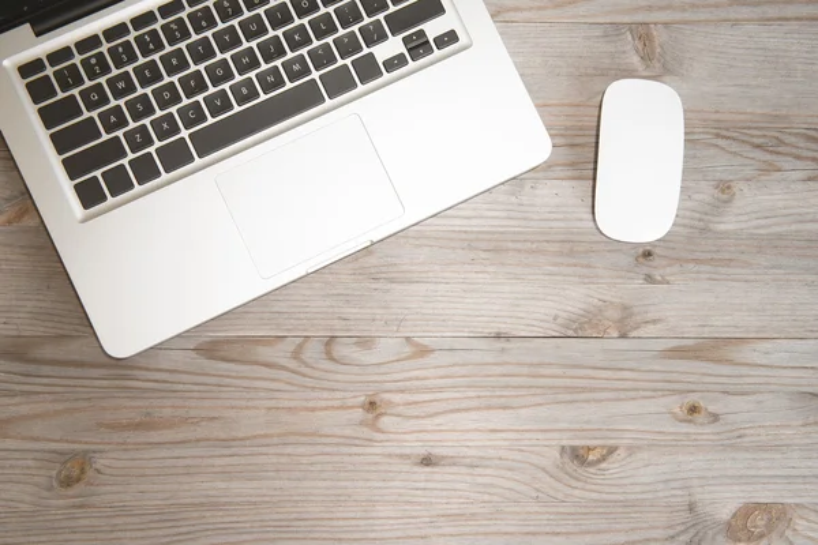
Input: The white wireless mouse is how far from the camera? No need to be exact. Spell it out.
Output: Ninety-one centimetres.
Input: How much distance separates the camera from the surface at (411, 147)? No need to be exact. Spell it out.
Output: Eighty-nine centimetres.
Input: Tell me how far into the scene the shift key at (94, 158) sits, measured from the camera. No need to be exact. Spell it out.
Output: Eighty-six centimetres.
Input: i need the depth for the surface at (597, 428)
No need to be exact. Spell it out.
Output: Ninety-one centimetres.
Input: what is distance of the spacebar key at (256, 119) to the camera
No need to be exact. Spell it out.
Output: Eighty-seven centimetres.
